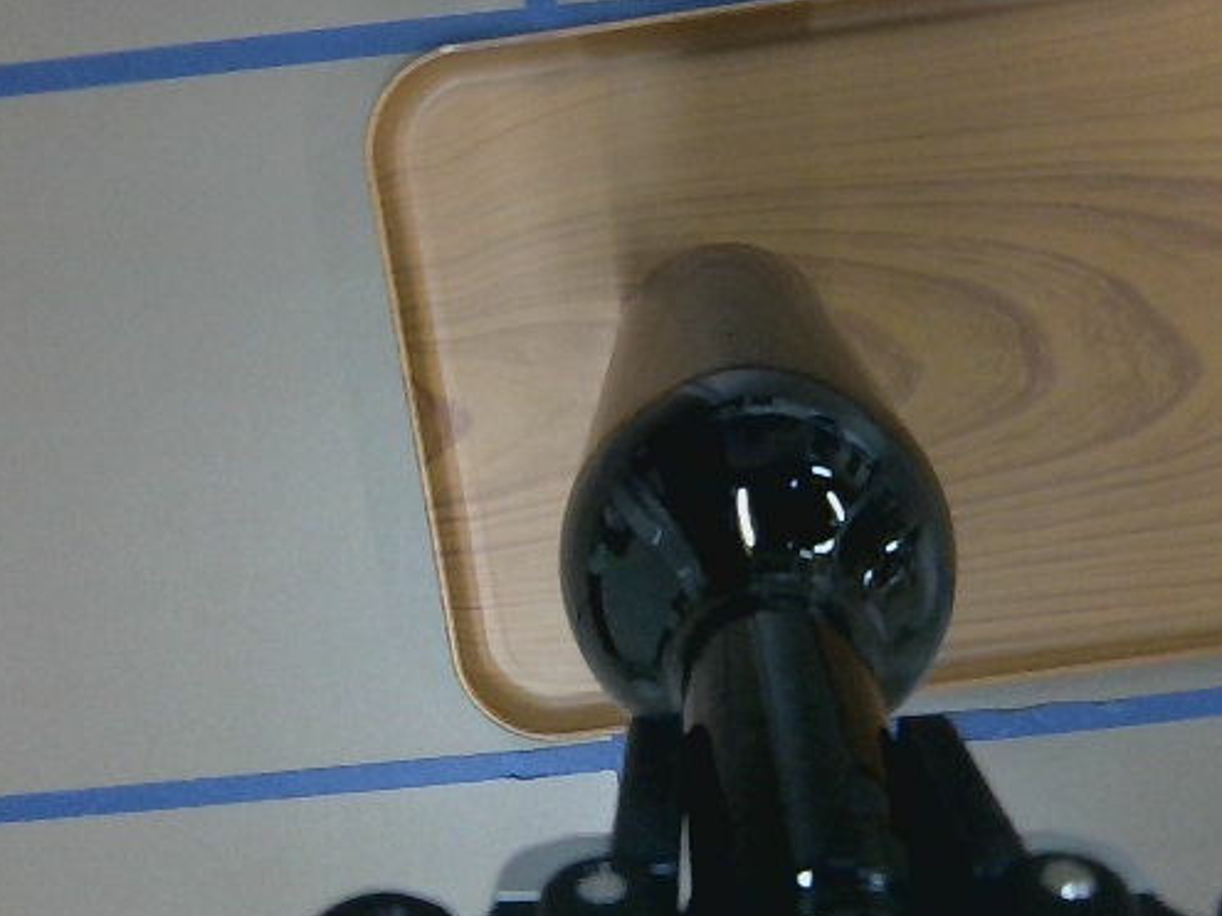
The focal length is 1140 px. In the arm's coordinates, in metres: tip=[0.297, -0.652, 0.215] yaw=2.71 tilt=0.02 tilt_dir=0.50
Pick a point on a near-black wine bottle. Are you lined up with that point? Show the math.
Near-black wine bottle: at (759, 534)
Where the gripper would land: (750, 471)
Gap right in the image ≈ -0.004 m
Gap up in the image ≈ 0.029 m, after correcting for the viewing angle (in raw pixels, the point is below the landing spot)
Image right, in the arm's axes = (cos(yaw), sin(yaw)) = (cos(2.71), sin(2.71)) = (-0.908, 0.418)
Image up, in the arm's axes = (-sin(yaw), cos(yaw)) = (-0.418, -0.908)
Move = gap right × image right + gap up × image up = -0.004 × (-0.908, 0.418) + 0.029 × (-0.418, -0.908) = (-0.008, -0.028) m
Target = tip + move = (0.297, -0.652) + (-0.008, -0.028) = (0.289, -0.680) m
Length of the move = √((-0.008)² + (-0.028)²) = 0.029 m
Lined up (within 0.02 m)? 0.029 ≥ 0.02, so no
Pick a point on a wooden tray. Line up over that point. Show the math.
Wooden tray: at (1141, 225)
Where the gripper would land: (750, 471)
Gap right in the image ≈ 0.125 m
Gap up in the image ≈ 0.078 m
Image right, in the arm's axes = (cos(yaw), sin(yaw)) = (cos(2.71), sin(2.71)) = (-0.908, 0.418)
Image up, in the arm's axes = (-sin(yaw), cos(yaw)) = (-0.418, -0.908)
Move = gap right × image right + gap up × image up = 0.125 × (-0.908, 0.418) + 0.078 × (-0.418, -0.908) = (-0.146, -0.019) m
Target = tip + move = (0.297, -0.652) + (-0.146, -0.019) = (0.151, -0.671) m
Length of the move = √((-0.146)² + (-0.019)²) = 0.147 m
Lined up to begin with (within 0.02 m)? 0.147 ≥ 0.02, so no
